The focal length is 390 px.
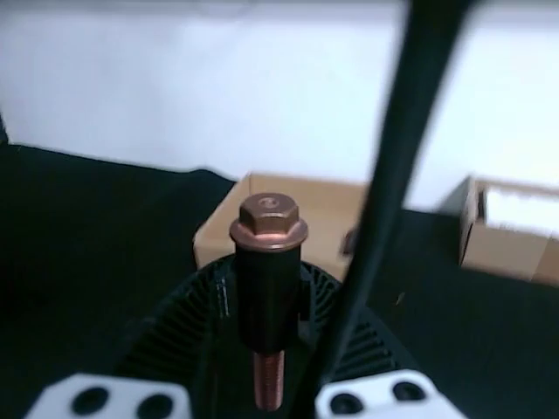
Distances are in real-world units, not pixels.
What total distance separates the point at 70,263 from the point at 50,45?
325 millimetres

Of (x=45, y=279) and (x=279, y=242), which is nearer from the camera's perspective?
(x=279, y=242)

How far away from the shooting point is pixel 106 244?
0.400 m

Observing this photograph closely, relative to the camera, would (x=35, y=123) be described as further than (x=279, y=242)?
Yes

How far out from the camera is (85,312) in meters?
0.322

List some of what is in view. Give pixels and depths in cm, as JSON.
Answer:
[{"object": "copper bolt", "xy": [268, 224], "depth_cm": 10.5}, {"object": "black sleeve", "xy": [266, 278], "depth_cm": 10.8}]

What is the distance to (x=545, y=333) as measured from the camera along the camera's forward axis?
0.295 meters

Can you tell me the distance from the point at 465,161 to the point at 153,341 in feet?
1.303

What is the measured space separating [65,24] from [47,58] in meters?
0.064

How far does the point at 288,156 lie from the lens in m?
0.480

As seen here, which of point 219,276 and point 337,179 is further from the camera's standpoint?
point 337,179

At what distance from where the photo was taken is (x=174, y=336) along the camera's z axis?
0.091 meters

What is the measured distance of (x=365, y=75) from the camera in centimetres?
40.8

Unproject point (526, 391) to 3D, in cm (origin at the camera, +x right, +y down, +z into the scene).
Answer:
(15.3, 11.8, 25.4)

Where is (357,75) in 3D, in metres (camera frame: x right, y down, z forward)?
(0.071, -0.140, 0.410)

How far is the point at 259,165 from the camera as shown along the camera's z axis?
499 millimetres

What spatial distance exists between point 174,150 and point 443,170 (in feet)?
1.121

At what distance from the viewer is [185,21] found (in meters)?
0.446
